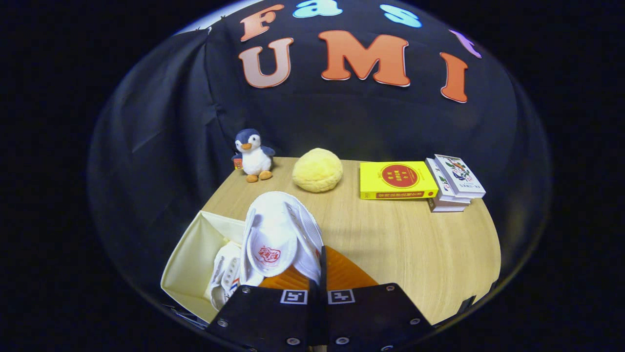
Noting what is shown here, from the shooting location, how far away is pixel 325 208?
471 mm

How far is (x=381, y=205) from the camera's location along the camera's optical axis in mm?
462

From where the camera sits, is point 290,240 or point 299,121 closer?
point 290,240

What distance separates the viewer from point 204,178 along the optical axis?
849 mm

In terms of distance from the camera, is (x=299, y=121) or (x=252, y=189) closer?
(x=252, y=189)

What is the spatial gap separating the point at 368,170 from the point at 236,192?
1.609 ft

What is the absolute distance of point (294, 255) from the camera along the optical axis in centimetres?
11.1

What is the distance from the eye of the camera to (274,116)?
711 mm

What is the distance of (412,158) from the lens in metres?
0.65

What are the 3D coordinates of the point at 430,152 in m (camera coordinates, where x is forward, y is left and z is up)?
(0.602, -0.526, 0.159)

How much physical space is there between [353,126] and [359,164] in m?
0.19

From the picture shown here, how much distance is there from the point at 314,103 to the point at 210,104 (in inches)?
24.81

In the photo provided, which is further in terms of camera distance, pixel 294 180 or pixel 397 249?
pixel 294 180

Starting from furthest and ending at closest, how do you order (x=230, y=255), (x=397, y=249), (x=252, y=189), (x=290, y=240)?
1. (x=252, y=189)
2. (x=397, y=249)
3. (x=230, y=255)
4. (x=290, y=240)

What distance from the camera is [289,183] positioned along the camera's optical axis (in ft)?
1.85

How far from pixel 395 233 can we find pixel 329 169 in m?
0.29

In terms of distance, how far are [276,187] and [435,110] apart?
0.74m

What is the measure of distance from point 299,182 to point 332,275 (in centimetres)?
40.7

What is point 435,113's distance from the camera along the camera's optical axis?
475mm

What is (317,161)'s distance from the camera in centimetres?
47.4

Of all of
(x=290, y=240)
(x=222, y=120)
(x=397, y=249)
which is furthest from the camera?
(x=222, y=120)

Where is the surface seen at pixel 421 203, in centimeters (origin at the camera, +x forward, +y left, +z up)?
(44.8, -34.3, -8.0)

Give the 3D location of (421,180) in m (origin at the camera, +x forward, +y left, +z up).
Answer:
(0.453, -0.343, 0.009)
